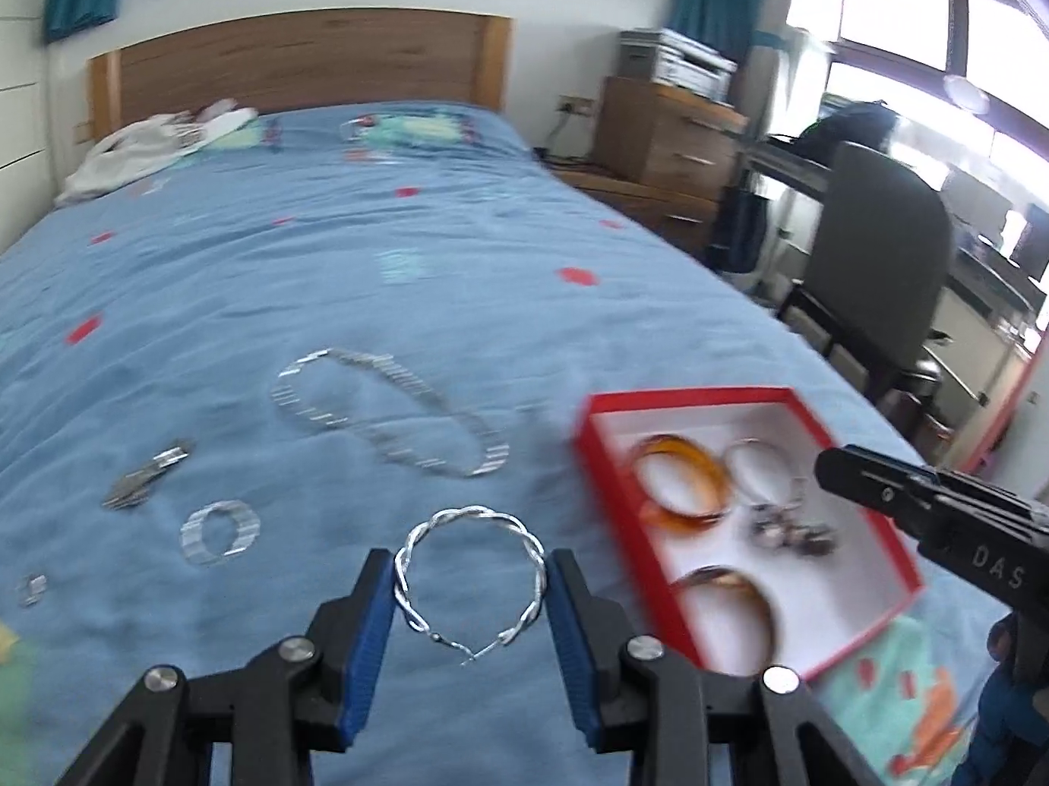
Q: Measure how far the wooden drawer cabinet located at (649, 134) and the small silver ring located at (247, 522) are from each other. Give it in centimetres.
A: 180.4
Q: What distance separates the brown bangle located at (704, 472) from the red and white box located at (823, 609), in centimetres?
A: 13.1
